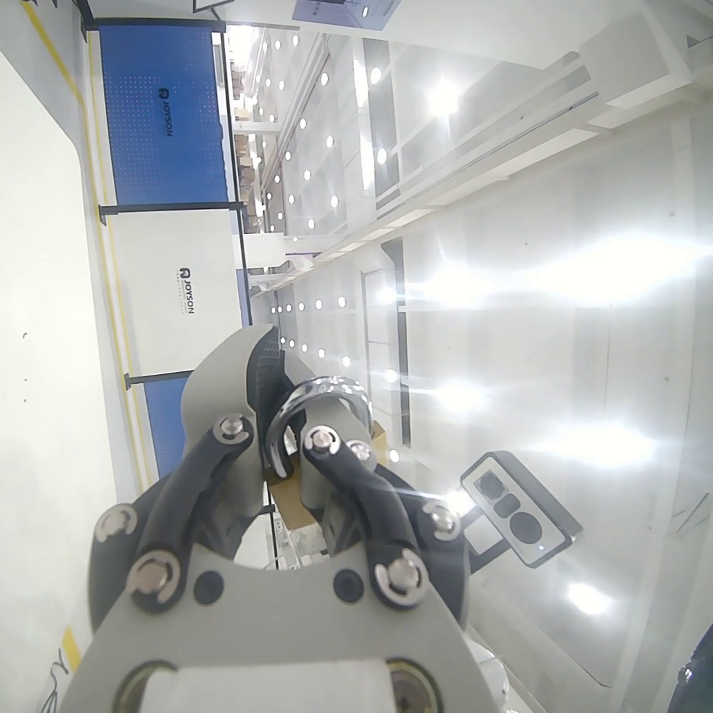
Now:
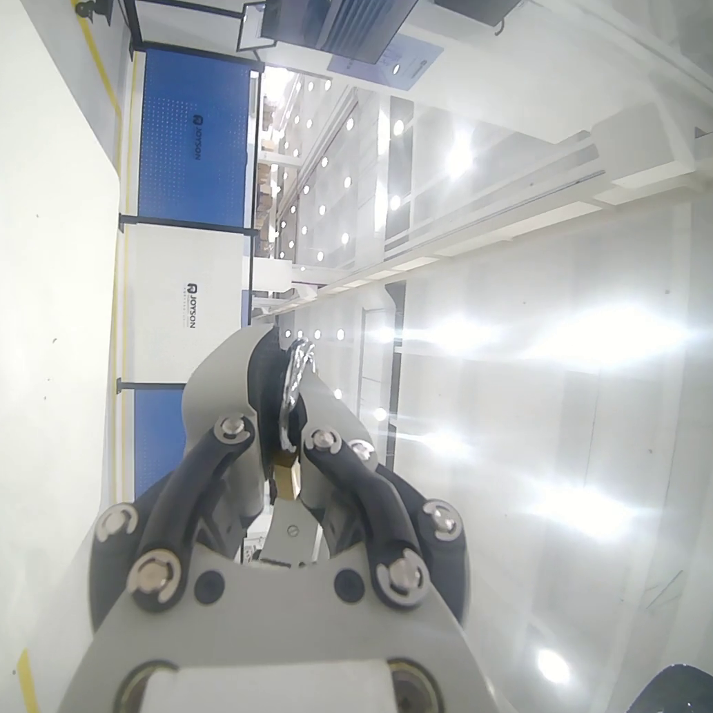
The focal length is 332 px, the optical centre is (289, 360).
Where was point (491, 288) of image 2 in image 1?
[491, 233]
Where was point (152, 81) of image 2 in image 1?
[110, 60]
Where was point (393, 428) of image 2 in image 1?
[405, 387]
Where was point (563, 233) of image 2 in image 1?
[561, 165]
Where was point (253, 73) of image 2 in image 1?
[215, 36]
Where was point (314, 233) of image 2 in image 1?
[302, 201]
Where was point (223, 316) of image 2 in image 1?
[220, 298]
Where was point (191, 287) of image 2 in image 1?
[184, 272]
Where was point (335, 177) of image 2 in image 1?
[316, 137]
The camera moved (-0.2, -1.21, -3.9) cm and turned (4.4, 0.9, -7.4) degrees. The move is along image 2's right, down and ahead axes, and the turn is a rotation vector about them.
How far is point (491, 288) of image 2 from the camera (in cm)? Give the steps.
Same point in image 1: (491, 233)
Lens distortion: small
Without the rotation = (491, 233) rotated by (-4.4, -0.9, 7.4) degrees = (492, 288)
Disparity in x = 492 - 491 = 1 px, too small to triangulate
Depth: about 371.4 cm
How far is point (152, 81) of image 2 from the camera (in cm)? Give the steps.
Same point in image 1: (110, 60)
Lens distortion: too large to triangulate
Depth: about 260.4 cm
